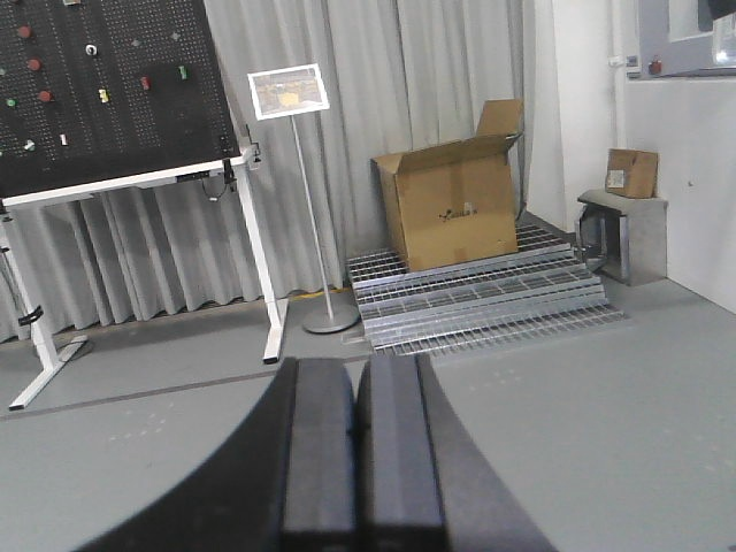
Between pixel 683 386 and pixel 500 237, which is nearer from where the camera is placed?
pixel 683 386

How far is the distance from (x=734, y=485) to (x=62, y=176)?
7.562 feet

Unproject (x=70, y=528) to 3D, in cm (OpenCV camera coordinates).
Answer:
(-78.0, 76.3, 157.5)

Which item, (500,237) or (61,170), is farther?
(500,237)

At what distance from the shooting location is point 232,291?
303.5 centimetres

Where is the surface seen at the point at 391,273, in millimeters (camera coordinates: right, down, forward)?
(164, 99, 2545)

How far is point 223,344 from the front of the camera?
258.5cm

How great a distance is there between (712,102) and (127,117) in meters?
2.098

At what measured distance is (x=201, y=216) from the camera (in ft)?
9.441

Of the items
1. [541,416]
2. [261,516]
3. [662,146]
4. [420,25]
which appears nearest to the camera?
[261,516]

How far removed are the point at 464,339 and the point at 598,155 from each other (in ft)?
4.325

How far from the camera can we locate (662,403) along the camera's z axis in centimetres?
168.9

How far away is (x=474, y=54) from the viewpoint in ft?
9.120

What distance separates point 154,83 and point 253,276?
3.928 feet

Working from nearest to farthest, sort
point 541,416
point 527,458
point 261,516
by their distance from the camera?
point 261,516 < point 527,458 < point 541,416

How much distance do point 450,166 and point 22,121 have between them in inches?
64.48

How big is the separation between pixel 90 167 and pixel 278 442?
231.0cm

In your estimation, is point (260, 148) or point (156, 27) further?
point (260, 148)

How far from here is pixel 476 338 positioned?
7.283 ft

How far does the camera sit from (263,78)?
230.9cm

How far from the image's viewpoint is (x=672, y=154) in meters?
2.320

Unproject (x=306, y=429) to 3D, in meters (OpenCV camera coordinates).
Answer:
(-0.008, 0.029, 0.093)

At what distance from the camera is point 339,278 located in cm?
300.7
